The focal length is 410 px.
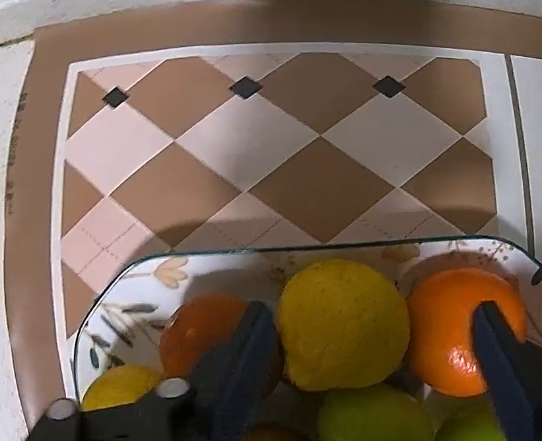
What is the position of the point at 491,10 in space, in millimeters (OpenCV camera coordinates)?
(143, -144, 219)

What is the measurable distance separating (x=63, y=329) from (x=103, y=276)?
0.155 feet

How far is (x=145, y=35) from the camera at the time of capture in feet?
0.770

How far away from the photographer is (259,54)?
8.99 inches

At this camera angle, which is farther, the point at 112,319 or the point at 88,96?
the point at 88,96

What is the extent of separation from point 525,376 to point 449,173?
166 millimetres

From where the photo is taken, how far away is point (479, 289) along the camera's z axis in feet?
0.519

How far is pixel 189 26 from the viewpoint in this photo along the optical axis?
9.15 inches

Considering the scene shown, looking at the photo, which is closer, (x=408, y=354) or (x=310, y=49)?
(x=408, y=354)

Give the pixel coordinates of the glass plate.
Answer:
(103, 321)

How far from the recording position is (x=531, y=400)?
6.0cm

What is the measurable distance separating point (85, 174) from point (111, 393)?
0.130 metres

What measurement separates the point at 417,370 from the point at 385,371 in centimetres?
2.4

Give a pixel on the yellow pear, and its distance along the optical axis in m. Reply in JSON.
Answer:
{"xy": [344, 324], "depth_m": 0.149}

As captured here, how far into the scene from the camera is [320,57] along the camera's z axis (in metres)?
0.225

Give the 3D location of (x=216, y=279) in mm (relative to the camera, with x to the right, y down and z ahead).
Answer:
(-28, 29, 200)

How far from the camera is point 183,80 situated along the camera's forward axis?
9.07 inches

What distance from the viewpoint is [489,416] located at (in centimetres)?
15.7

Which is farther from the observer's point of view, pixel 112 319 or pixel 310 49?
pixel 310 49
